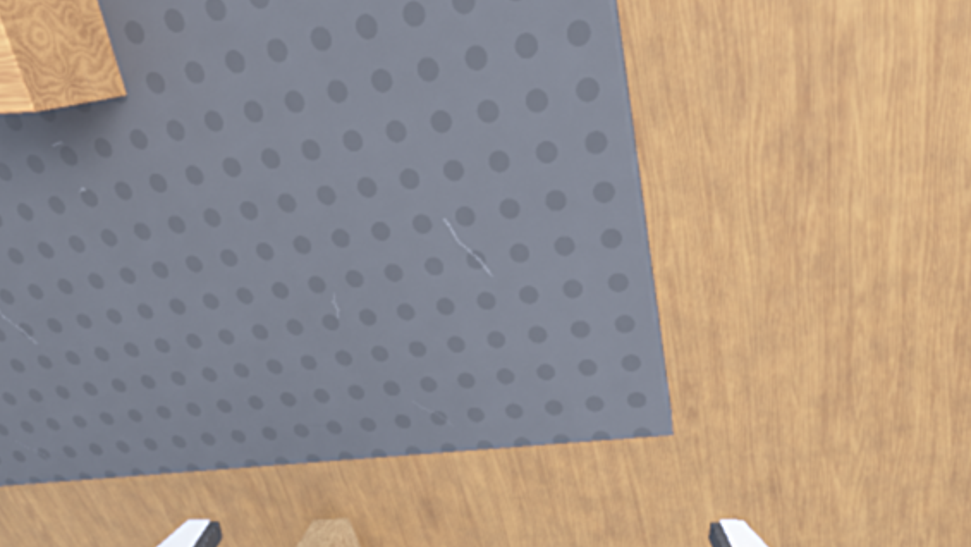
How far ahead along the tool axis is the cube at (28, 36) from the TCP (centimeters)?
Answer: 16.1 cm
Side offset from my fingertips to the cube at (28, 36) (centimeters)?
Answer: Left: 17.3 cm
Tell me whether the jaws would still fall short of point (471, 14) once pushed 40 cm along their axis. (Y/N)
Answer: N
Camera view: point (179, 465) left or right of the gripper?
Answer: Left
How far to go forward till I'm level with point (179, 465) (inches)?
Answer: 8.9 in
